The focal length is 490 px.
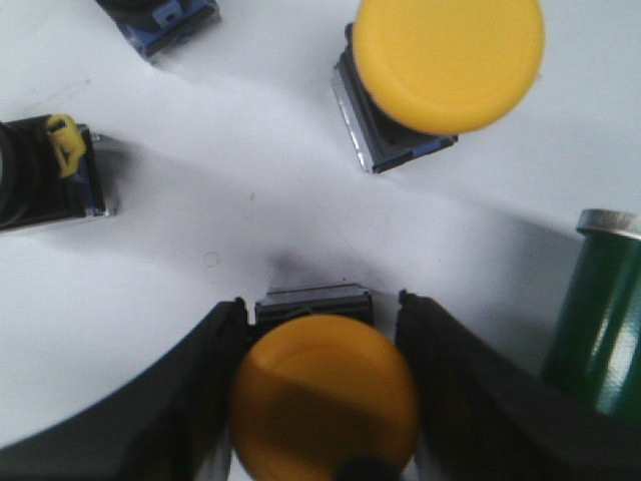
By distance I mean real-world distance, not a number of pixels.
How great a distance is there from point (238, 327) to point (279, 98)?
3.36 inches

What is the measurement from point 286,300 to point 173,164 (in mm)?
63

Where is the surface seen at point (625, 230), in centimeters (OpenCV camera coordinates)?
(6.6, 0.3, 10.7)

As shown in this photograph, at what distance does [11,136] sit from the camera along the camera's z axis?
121 mm

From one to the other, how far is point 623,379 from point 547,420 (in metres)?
0.05

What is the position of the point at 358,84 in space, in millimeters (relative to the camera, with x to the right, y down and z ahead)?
(10, -38, 139)

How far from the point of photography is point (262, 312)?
142mm

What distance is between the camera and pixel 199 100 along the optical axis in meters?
0.17

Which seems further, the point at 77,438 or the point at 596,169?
the point at 596,169

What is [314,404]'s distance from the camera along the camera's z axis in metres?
0.10

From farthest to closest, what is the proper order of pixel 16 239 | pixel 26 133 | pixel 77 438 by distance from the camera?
pixel 16 239
pixel 26 133
pixel 77 438

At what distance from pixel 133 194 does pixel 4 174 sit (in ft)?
0.19

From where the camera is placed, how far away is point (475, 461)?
0.08m

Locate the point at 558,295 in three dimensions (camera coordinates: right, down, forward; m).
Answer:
(0.084, 0.027, 0.174)

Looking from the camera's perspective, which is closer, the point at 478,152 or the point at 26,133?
the point at 26,133

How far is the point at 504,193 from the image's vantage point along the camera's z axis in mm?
175

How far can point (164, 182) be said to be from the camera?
0.558 ft

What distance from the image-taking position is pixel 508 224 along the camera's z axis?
175mm

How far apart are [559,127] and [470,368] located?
123 mm

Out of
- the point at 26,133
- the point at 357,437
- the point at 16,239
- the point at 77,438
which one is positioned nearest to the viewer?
the point at 77,438

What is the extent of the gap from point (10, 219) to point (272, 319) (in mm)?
73

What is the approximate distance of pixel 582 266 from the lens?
116 millimetres

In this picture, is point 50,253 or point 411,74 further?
point 50,253
